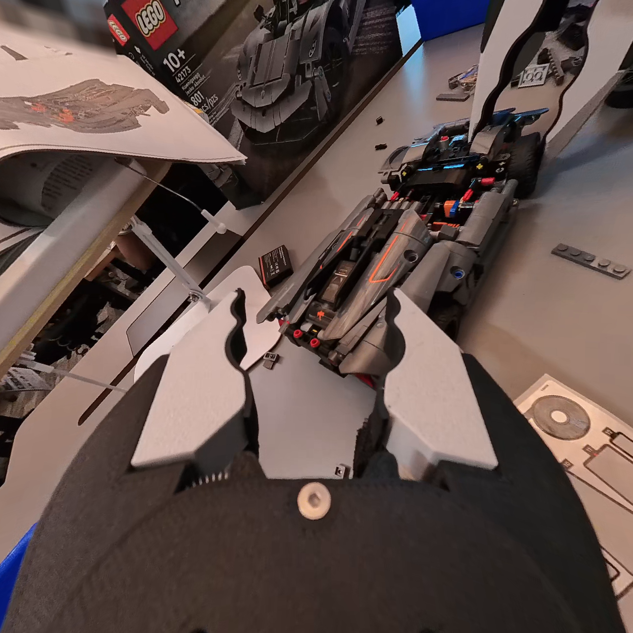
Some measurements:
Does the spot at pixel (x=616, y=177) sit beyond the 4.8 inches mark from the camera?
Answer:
Yes.
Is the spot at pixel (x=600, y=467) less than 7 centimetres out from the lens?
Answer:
No.
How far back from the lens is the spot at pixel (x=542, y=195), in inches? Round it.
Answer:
About 9 inches.
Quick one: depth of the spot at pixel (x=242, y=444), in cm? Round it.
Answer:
About 7 centimetres.
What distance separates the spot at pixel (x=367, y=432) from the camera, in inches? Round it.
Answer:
About 7 inches.
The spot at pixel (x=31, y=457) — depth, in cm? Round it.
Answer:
About 41 centimetres.
